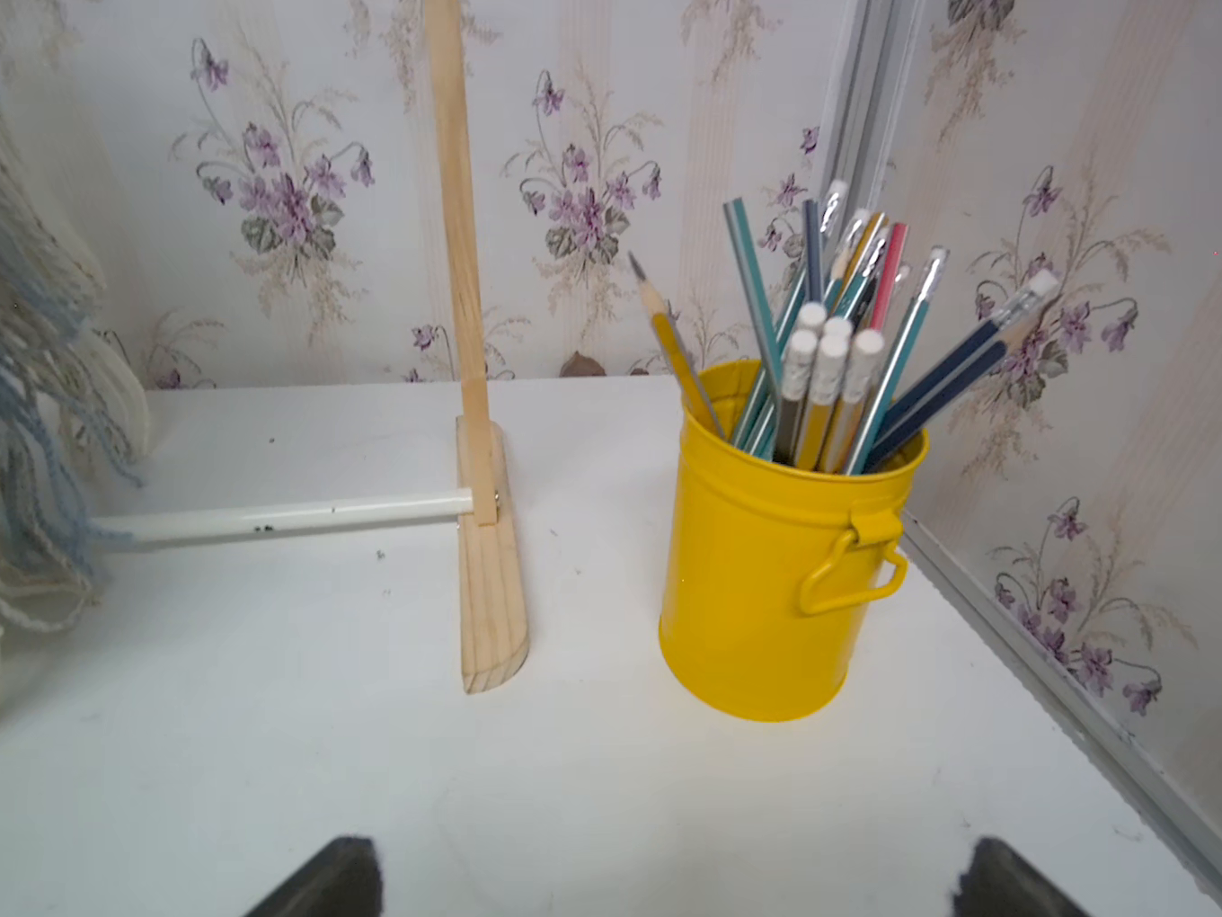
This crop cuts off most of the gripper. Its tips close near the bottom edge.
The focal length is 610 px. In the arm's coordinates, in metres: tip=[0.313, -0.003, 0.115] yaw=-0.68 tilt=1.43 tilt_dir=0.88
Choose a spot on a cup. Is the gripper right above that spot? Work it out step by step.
Cup: at (763, 588)
Where the gripper would land: below the image
Gap right in the image ≈ 0.043 m
Gap up in the image ≈ 0.120 m
Image right, in the arm's axes = (cos(yaw), sin(yaw)) = (cos(-0.68), sin(-0.68)) = (0.778, -0.629)
Image up, in the arm's axes = (-sin(yaw), cos(yaw)) = (0.629, 0.778)
Move = gap right × image right + gap up × image up = 0.043 × (0.778, -0.629) + 0.120 × (0.629, 0.778) = (0.109, 0.066) m
New position = tip + move = (0.313, -0.003) + (0.109, 0.066) = (0.422, 0.063) m
Distance to move = √(0.109² + 0.066²) = 0.127 m
Lined up (within 0.02 m)? 0.127 ≥ 0.02, so no
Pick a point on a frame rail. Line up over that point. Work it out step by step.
Frame rail: at (1129, 749)
Where the gripper would land: below the image
Gap right in the image ≈ 0.270 m
Gap up in the image ≈ 0.156 m
Image right, in the arm's axes = (cos(yaw), sin(yaw)) = (cos(-0.68), sin(-0.68)) = (0.778, -0.629)
Image up, in the arm's axes = (-sin(yaw), cos(yaw)) = (0.629, 0.778)
Move = gap right × image right + gap up × image up = 0.270 × (0.778, -0.629) + 0.156 × (0.629, 0.778) = (0.308, -0.048) m
New position = tip + move = (0.313, -0.003) + (0.308, -0.048) = (0.621, -0.051) m
Distance to move = √(0.308² + (-0.048)²) = 0.312 m
Lined up before the move (within 0.02 m)? 0.312 ≥ 0.02, so no
